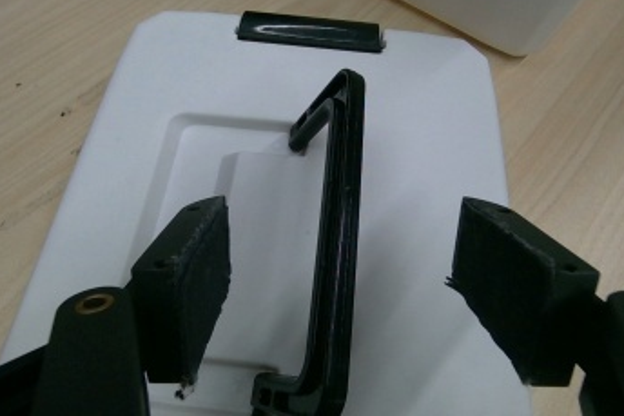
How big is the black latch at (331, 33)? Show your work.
True size ≈ 6.8 cm
Edges: (240, 25), (383, 39)
Apparent size = √((383 - 240)² + (39 - 25)²) = 144 px
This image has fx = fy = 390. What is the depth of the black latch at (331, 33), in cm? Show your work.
Depth = focal length × true size / apparent size = 390 × 6.8 / 144 = 18.4 cm
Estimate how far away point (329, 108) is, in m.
0.131
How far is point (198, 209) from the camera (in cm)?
9.1
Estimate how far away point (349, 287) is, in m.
0.080
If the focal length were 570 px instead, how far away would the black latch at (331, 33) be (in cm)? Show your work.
Depth = focal length × true size / apparent size = 570 × 6.8 / 144 = 26.9 cm
